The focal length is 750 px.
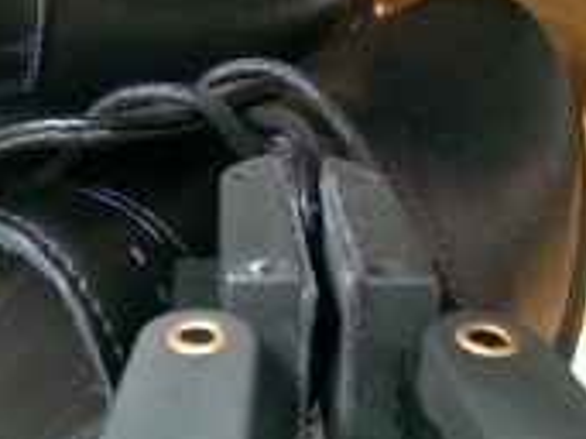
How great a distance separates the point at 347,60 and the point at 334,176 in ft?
0.310

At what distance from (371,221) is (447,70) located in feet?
0.377

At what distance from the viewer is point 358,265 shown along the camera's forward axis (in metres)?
0.075

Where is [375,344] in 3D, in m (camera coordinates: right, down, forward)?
(0.008, 0.012, 0.075)

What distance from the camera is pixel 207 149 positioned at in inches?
5.17

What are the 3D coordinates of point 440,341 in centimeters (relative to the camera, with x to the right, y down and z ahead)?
(1.3, 1.1, 7.0)

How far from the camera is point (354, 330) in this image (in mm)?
75

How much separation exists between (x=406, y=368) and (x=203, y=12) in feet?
0.522

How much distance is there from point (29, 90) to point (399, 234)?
5.12 inches

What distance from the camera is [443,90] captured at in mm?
181

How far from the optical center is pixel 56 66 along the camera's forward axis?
0.182 metres

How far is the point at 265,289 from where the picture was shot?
0.243ft

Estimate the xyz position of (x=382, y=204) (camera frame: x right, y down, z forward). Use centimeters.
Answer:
(1.0, -0.2, 8.9)

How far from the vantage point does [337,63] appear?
0.180 meters

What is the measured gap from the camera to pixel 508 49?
8.21 inches

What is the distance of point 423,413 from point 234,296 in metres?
0.021

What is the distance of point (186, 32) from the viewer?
20.6 centimetres
